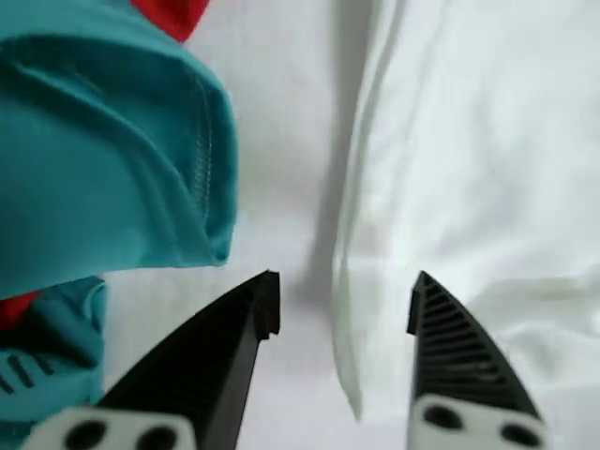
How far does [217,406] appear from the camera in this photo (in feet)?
0.269

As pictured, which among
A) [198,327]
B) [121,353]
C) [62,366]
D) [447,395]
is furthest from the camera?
[121,353]

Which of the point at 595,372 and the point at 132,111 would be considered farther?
the point at 595,372

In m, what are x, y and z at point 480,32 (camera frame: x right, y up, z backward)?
(0.054, 0.058, -0.127)

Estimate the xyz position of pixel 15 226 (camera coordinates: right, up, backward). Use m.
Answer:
(-0.076, 0.000, -0.113)

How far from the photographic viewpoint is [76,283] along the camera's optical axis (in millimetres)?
147

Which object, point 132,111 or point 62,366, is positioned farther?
point 62,366

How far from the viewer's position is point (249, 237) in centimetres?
14.9

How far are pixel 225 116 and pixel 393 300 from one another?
0.087 metres

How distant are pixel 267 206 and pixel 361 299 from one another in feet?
0.156

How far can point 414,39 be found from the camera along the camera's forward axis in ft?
0.420

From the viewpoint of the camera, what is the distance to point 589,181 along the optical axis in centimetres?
14.2

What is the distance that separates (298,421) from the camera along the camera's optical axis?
0.175 m

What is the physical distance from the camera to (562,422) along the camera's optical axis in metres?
0.173

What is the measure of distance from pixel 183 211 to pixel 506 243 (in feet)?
0.361

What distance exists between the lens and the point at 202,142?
0.410 ft

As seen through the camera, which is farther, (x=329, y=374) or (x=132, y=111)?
(x=329, y=374)

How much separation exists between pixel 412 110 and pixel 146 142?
3.18 inches

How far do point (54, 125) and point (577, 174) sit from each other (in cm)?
15.8

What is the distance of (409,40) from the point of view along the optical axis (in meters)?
0.128

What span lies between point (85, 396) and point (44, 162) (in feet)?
0.302

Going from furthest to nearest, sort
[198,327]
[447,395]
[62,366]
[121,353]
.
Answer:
[121,353]
[62,366]
[198,327]
[447,395]

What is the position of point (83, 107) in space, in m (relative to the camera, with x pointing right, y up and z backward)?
(-0.052, 0.028, -0.103)
